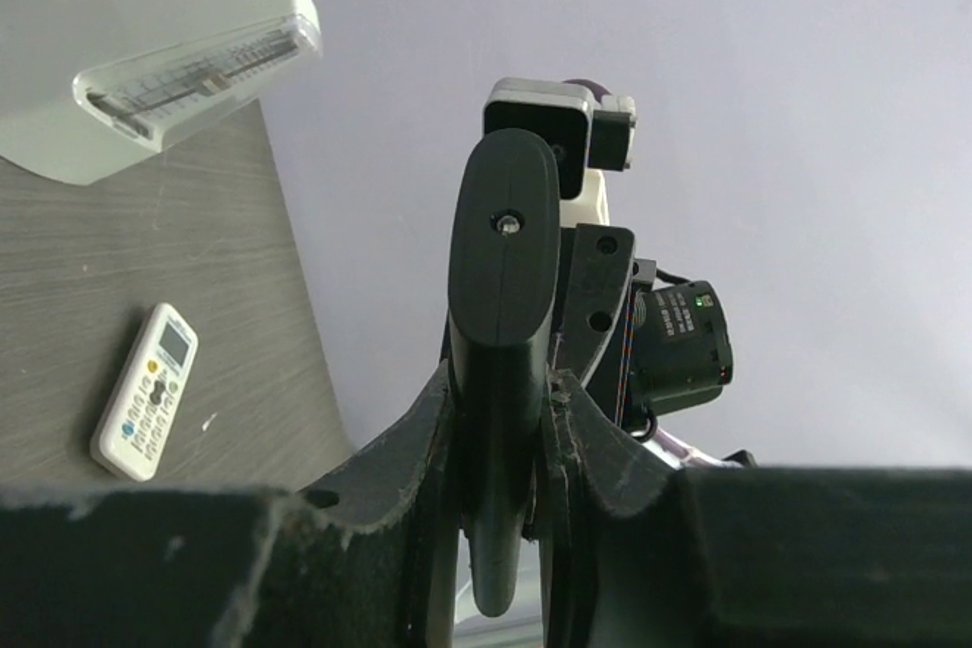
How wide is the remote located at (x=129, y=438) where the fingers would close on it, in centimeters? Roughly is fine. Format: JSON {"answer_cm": 5}
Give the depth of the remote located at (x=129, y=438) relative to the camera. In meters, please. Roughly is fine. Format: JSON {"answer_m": 0.41}
